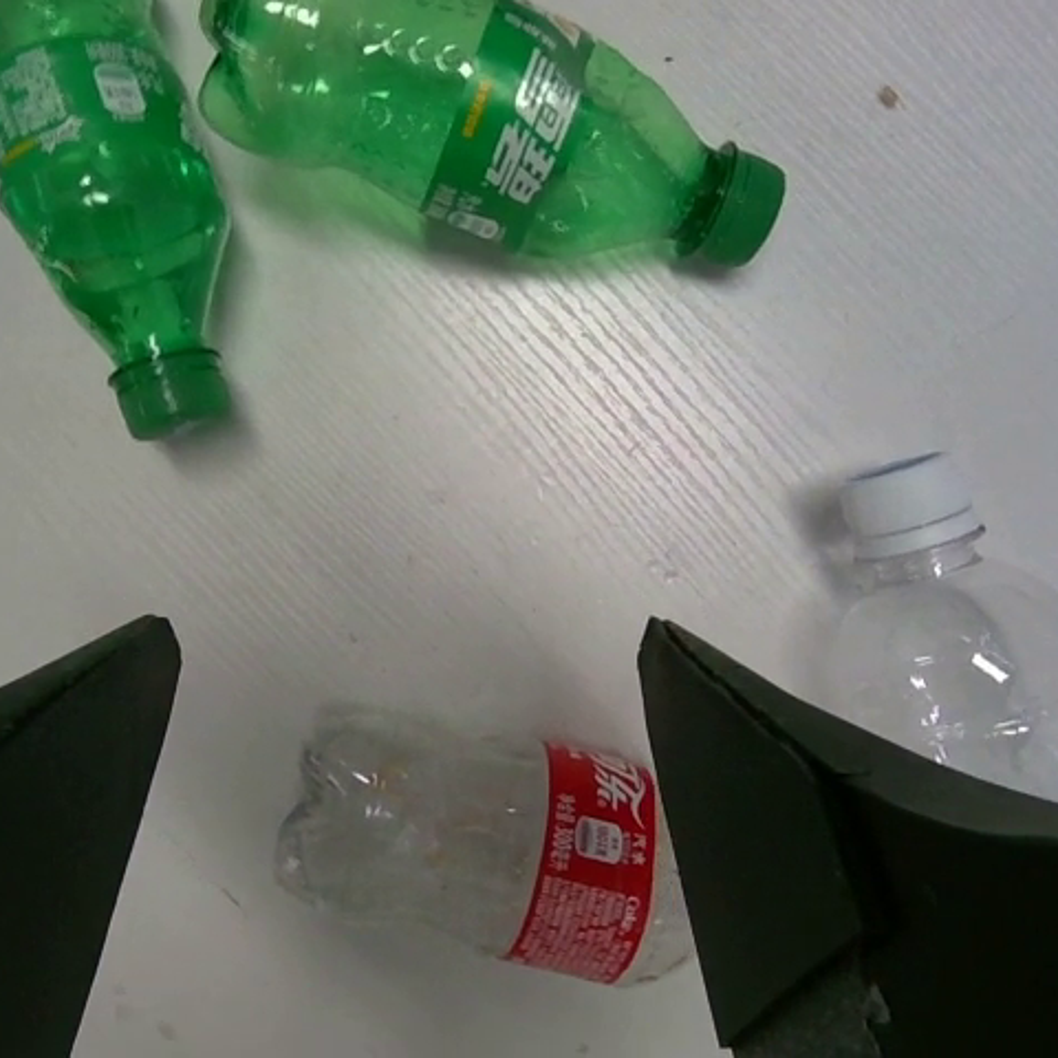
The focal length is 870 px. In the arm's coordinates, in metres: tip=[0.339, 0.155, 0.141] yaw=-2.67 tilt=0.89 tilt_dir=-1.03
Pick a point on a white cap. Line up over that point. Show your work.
White cap: at (911, 505)
Going straight down, the gripper lands at: (455, 594)
Gap right in the picture ≈ 0.119 m
Gap up in the picture ≈ 0.027 m
Picture right, in the arm's axes = (cos(yaw), sin(yaw)) = (cos(-2.67), sin(-2.67)) = (-0.891, -0.454)
Picture up, in the arm's axes = (-sin(yaw), cos(yaw)) = (0.454, -0.891)
Move = gap right × picture right + gap up × picture up = 0.119 × (-0.891, -0.454) + 0.027 × (0.454, -0.891) = (-0.094, -0.078) m
Goal = tip + move = (0.339, 0.155) + (-0.094, -0.078) = (0.245, 0.077) m
Distance to move = √((-0.094)² + (-0.078)²) = 0.122 m
Lined up before the move (within 0.02 m)? 0.122 ≥ 0.02, so no
